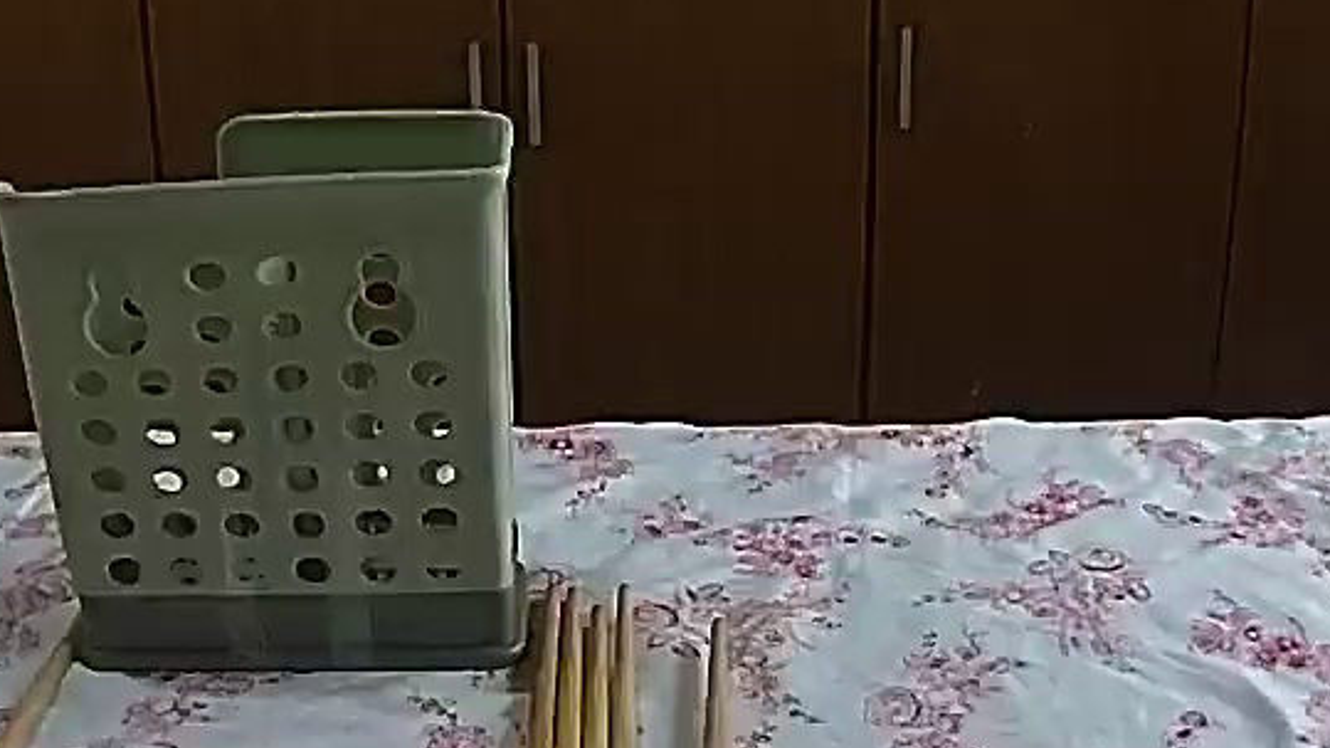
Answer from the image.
Based on the photo, is the pale green perforated utensil holder at column 260, row 408 too wide to grip with fingers that open to 6 cm? True or false?
true

Left or right: in which direction does the pale green perforated utensil holder at column 260, row 408 need to move to be horizontally centred, with the camera kept still?
right

